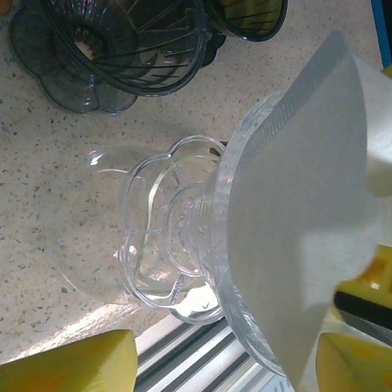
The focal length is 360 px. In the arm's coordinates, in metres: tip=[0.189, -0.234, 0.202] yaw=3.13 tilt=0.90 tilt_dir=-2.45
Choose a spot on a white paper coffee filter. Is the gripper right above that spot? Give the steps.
White paper coffee filter: pixel (312, 220)
Spot straight below the gripper: (26, 283)
Error right in the picture ≈ 0.022 m
Error up in the picture ≈ 0.034 m
Picture right, in the arm's axes = (cos(yaw), sin(yaw)) = (cos(3.13), sin(3.13)) = (-1.000, 0.012)
Picture up, in the arm's axes = (-sin(yaw), cos(yaw)) = (-0.012, -1.000)
Move = error right × picture right + error up × picture up = 0.022 × (-1.000, 0.012) + 0.034 × (-0.012, -1.000) = (-0.022, -0.034) m
New position = tip + move = (0.189, -0.234) + (-0.022, -0.034) = (0.167, -0.268) m
Distance to move = √((-0.022)² + (-0.034)²) = 0.040 m
Lined up (within 0.02 m)? 0.040 ≥ 0.02, so no
